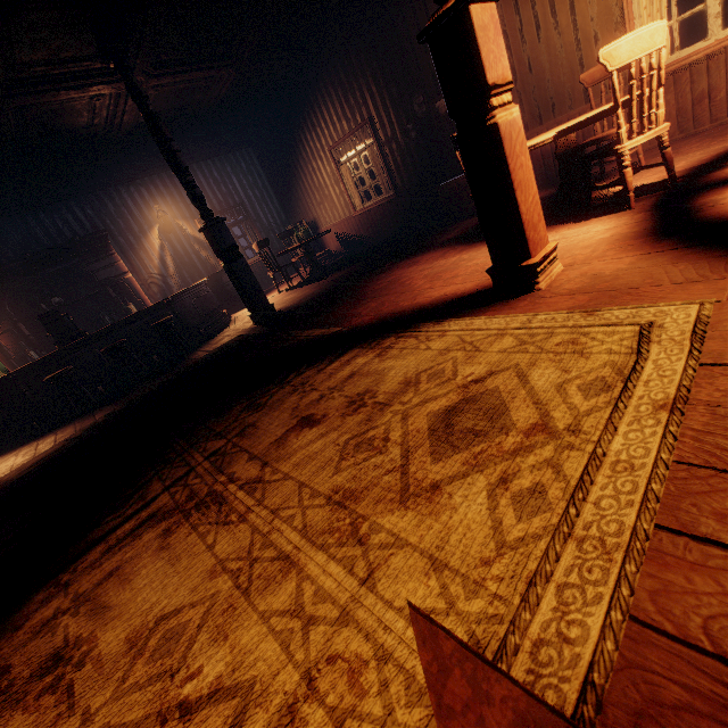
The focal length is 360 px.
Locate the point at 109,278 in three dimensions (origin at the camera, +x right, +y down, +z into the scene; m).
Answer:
(-5.89, -1.99, 8.43)

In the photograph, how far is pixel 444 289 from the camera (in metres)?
3.36

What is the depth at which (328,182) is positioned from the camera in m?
9.55

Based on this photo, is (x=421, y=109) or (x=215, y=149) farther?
(x=215, y=149)

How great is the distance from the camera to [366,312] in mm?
3807

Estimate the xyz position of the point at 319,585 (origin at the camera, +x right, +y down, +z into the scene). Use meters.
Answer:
(-0.14, 0.68, 1.12)

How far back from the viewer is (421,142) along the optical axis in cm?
726

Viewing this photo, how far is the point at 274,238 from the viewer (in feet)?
37.4

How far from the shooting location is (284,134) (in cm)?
966

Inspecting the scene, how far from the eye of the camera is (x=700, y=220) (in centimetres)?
234

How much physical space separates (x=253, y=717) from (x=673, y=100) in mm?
7070

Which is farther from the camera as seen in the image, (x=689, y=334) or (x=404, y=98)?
(x=404, y=98)

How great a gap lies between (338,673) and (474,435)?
2.86 feet

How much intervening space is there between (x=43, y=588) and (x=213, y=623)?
1210mm

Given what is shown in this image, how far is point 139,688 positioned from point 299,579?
0.53 metres

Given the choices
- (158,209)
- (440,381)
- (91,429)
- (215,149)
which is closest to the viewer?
(440,381)

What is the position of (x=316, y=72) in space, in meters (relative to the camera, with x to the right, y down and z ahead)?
(-1.02, -6.30, 7.86)

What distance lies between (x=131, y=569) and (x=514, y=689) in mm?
1576

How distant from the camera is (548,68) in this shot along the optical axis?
534cm

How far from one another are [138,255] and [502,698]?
10.8 m

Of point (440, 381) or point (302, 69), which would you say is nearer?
point (440, 381)

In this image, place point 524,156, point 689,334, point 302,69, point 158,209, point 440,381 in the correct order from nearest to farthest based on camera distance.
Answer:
point 689,334 → point 440,381 → point 524,156 → point 302,69 → point 158,209

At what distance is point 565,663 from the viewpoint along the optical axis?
73 centimetres
